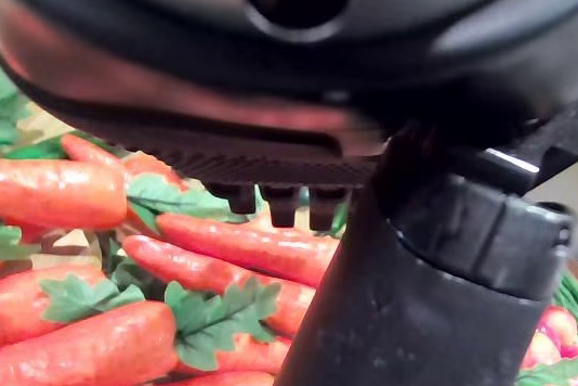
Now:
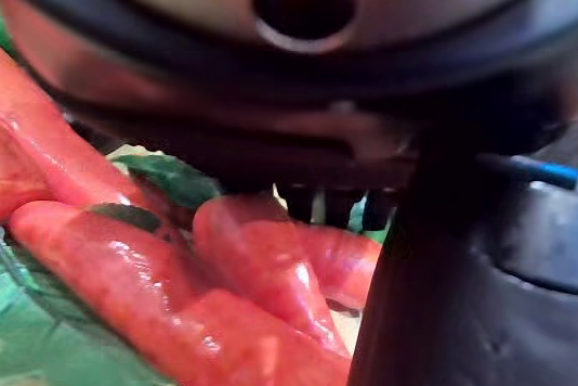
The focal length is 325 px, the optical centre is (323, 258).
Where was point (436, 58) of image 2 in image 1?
moved
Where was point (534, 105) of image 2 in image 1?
on the gripper
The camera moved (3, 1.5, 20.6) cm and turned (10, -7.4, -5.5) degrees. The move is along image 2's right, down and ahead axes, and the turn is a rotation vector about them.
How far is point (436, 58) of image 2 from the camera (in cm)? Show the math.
Same point in image 1: it moved, so can't triangulate
Estimated depth: about 4.4 cm
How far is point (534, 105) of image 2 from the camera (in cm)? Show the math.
Same point in image 1: it moves with the camera, so can't triangulate
Estimated depth: about 5.0 cm
